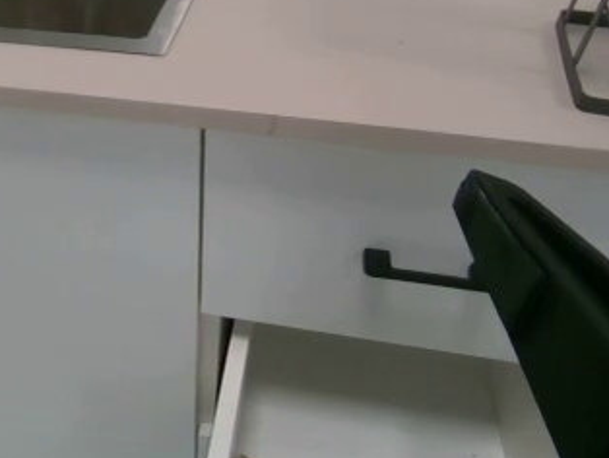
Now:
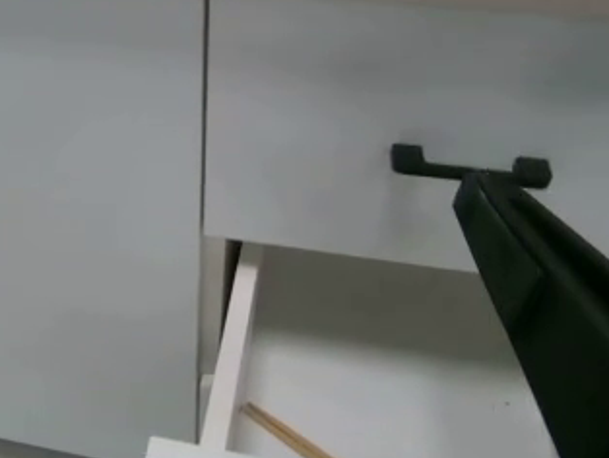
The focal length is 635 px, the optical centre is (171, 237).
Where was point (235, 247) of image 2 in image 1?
[228, 324]
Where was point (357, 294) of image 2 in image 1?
[341, 348]
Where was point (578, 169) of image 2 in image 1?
hidden
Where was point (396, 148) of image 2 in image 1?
[367, 252]
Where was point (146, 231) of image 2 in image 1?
[150, 309]
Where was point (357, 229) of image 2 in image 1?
[336, 314]
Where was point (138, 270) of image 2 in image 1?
[142, 339]
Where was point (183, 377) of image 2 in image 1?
[182, 427]
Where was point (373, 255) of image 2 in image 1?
[350, 334]
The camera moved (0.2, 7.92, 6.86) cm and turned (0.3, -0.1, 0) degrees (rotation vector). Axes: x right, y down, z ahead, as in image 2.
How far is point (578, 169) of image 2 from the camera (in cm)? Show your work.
In image 1: hidden, so can't triangulate
Depth ≈ 43.3 cm
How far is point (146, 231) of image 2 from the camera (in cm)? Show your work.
In image 1: (150, 309)
Lens distortion: small
With the camera's turn undone = (150, 309) rotated by (-0.3, 0.1, 0) degrees = (151, 312)
Shift in y = 312 - 231 = 81 px
Pixels from centre = 312 - 237 = 75 px
Depth = (focal length · move down - pixels from centre · move ahead) / shift = (635 · 7.92 - 75 · 6.86) / 81 = (5029.2 - 514.5) / 81 = 4514.7 / 81 = 55.7 cm
